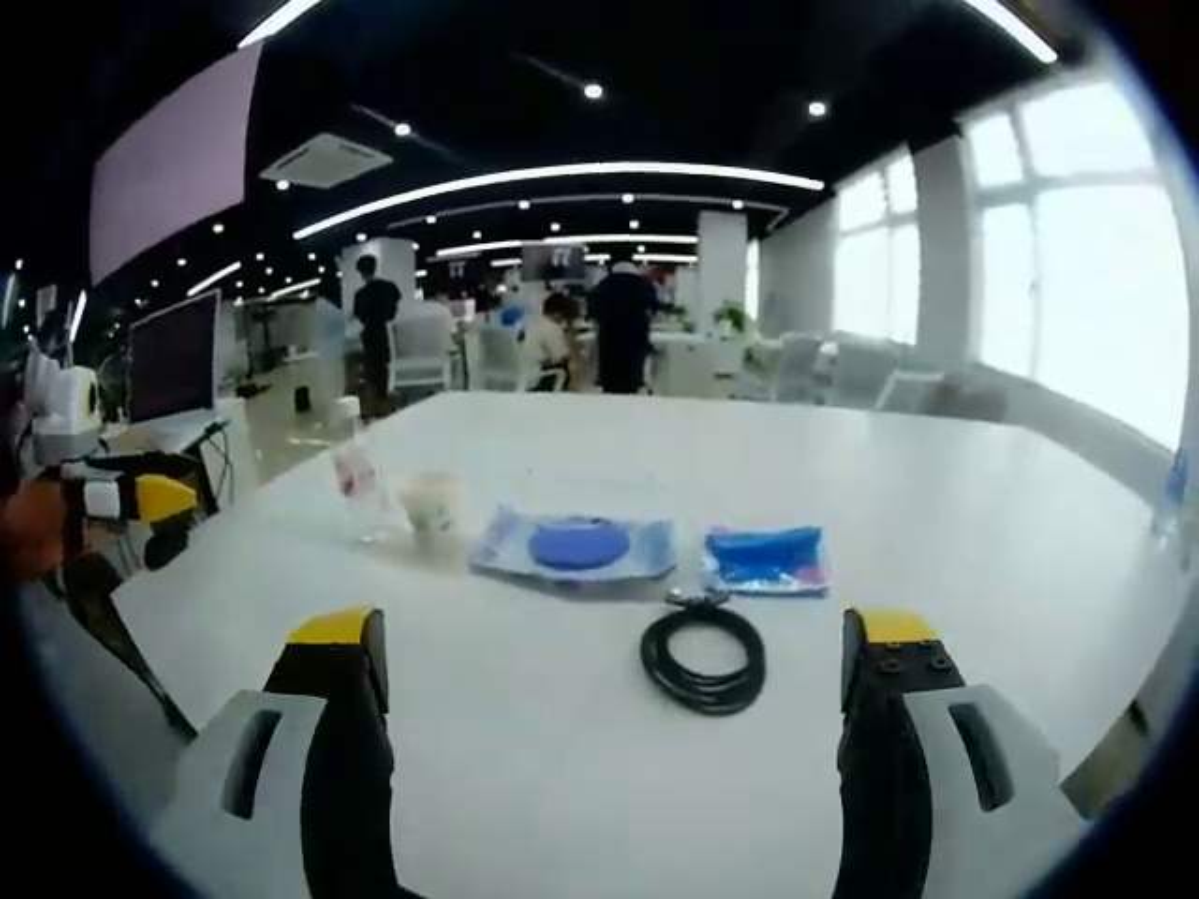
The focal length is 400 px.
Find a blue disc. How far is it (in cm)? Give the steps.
Pixel: (585, 544)
Opposite edges: (529, 545), (630, 545)
Span in pixels = 630 - 529 = 101 px
Physical span ≈ 11.0 cm
Distance = focal length · physical span / span in pixels = 400 · 11.0 / 101 = 43.6 cm
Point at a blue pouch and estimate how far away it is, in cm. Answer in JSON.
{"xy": [772, 562], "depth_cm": 37.5}
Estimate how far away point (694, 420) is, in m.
0.93
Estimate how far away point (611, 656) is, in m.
0.29
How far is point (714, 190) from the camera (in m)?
4.42
